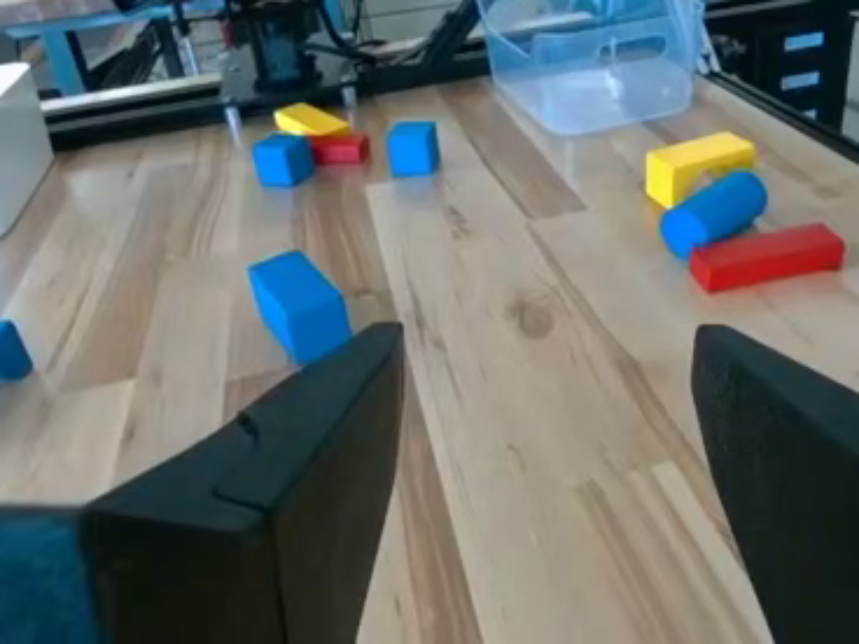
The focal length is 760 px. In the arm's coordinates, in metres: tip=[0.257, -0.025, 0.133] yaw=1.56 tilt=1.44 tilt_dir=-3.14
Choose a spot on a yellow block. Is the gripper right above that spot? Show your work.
Yellow block: at (713, 155)
Spot straight below the gripper: below the image
Error right in the image ≈ 0.112 m
Error up in the image ≈ 0.345 m
Image right, in the arm's axes = (cos(yaw), sin(yaw)) = (cos(1.56), sin(1.56)) = (0.011, 1.000)
Image up, in the arm's axes = (-sin(yaw), cos(yaw)) = (-1.000, 0.011)
Move = error right × image right + error up × image up = 0.112 × (0.011, 1.000) + 0.345 × (-1.000, 0.011) = (-0.344, 0.116) m
New position = tip + move = (0.257, -0.025) + (-0.344, 0.116) = (-0.087, 0.091) m
Length of the move = √((-0.344)² + 0.116²) = 0.363 m
Lined up (within 0.02 m)? 0.363 ≥ 0.02, so no
